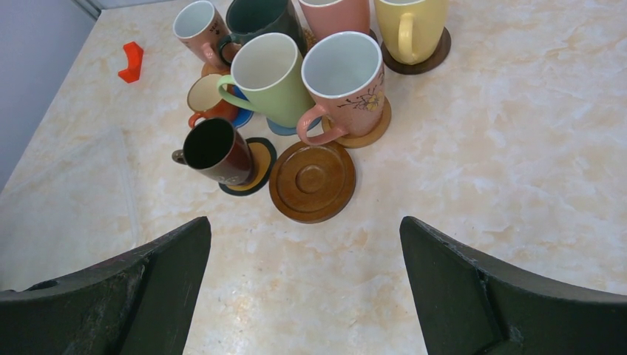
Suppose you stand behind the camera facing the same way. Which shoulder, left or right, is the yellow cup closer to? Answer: Right.
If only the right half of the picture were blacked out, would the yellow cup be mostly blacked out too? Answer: Yes.
